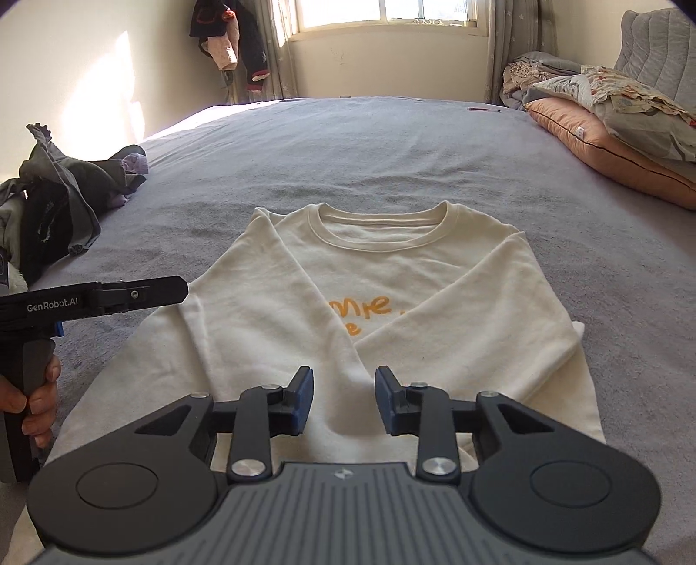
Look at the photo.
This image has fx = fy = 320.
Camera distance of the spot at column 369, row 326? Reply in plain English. It's about 230 millimeters away.
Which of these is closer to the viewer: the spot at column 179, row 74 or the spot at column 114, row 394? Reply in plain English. I'd say the spot at column 114, row 394.
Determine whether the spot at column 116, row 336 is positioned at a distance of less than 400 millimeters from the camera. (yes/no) Yes
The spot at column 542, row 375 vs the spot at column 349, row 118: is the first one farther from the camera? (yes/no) No
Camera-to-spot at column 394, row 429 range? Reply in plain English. It's about 92 millimeters away.
